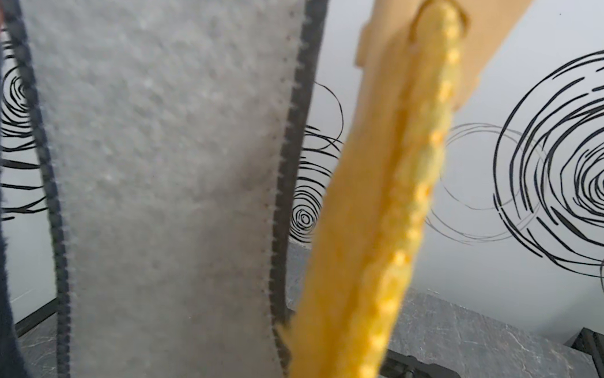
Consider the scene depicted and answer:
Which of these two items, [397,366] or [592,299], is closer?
[397,366]

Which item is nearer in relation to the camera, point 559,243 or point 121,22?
point 121,22

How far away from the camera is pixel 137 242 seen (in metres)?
0.099

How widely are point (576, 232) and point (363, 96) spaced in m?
0.668

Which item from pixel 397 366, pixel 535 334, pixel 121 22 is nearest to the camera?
pixel 121 22

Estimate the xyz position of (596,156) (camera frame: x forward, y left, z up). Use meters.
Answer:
(0.541, -0.420, 0.043)

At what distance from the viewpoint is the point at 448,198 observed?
64.0 cm

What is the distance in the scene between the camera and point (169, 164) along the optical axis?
91 millimetres

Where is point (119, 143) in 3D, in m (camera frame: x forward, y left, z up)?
(0.089, 0.041, 0.009)

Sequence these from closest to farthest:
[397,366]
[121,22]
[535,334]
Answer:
[121,22], [397,366], [535,334]

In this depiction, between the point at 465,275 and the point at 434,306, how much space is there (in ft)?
0.313

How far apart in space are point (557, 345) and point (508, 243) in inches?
6.32

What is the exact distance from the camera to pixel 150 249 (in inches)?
3.93

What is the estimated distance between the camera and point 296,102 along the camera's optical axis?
0.283 feet

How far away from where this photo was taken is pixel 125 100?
85 millimetres

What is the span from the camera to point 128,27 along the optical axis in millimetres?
79

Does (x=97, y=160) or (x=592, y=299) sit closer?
(x=97, y=160)

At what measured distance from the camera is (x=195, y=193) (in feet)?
0.307

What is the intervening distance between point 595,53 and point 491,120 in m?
0.142

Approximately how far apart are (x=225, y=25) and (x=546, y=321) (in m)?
0.746

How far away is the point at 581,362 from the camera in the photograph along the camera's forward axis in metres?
0.552

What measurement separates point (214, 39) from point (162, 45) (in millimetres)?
10

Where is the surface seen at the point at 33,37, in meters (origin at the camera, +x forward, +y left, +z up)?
(0.081, 0.054, 0.028)
